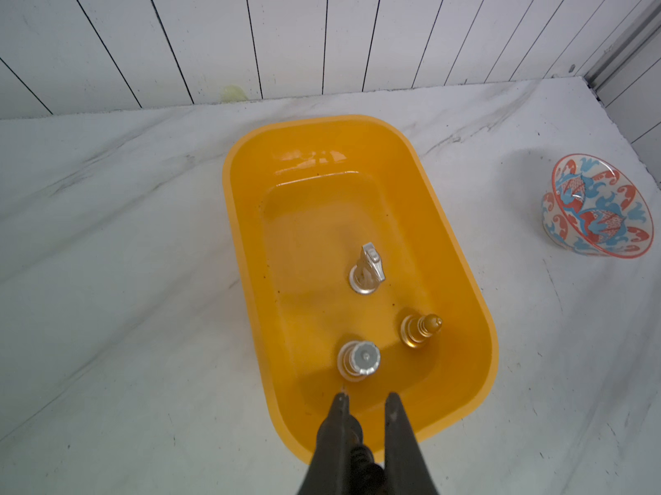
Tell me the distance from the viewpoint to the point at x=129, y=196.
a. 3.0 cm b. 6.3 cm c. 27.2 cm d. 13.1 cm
c
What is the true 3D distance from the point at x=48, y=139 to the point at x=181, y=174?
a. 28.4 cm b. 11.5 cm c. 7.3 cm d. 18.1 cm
b
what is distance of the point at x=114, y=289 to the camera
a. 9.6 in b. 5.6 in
a
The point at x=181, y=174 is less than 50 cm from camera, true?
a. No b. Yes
b
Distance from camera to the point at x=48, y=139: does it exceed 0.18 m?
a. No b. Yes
b
